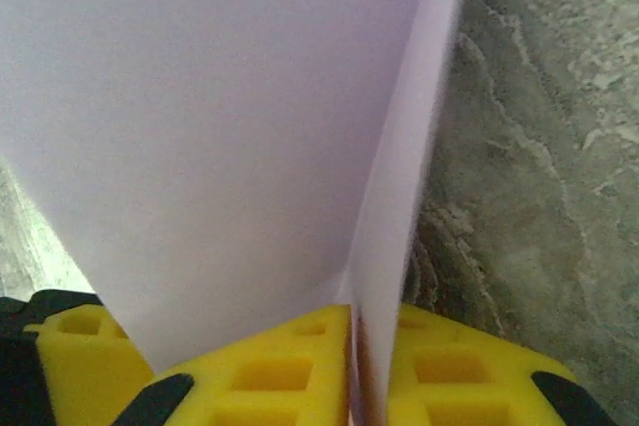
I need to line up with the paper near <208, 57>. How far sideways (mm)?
left 29
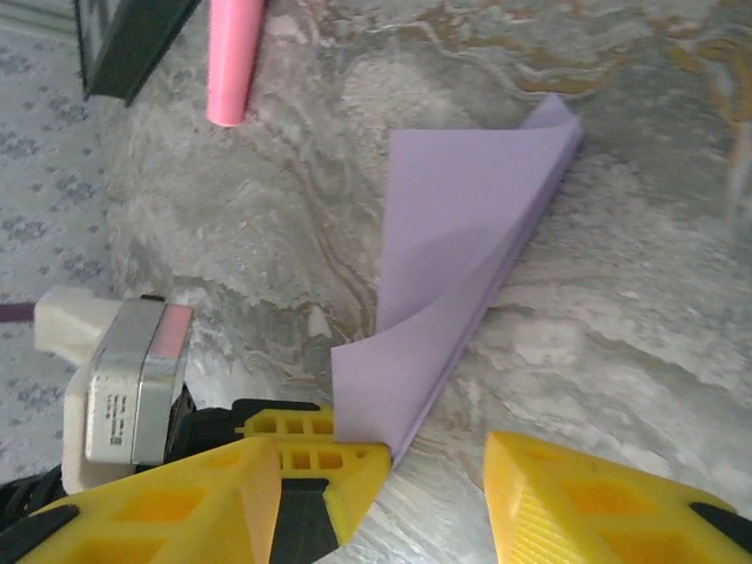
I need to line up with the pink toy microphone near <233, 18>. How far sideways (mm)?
left 79
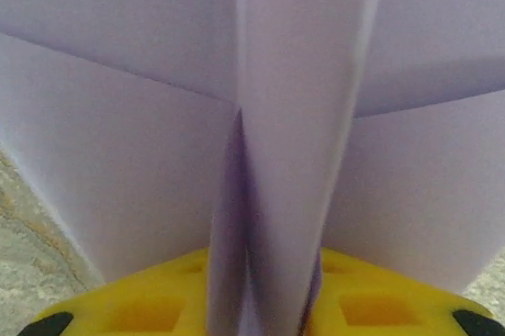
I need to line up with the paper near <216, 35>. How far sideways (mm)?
left 9
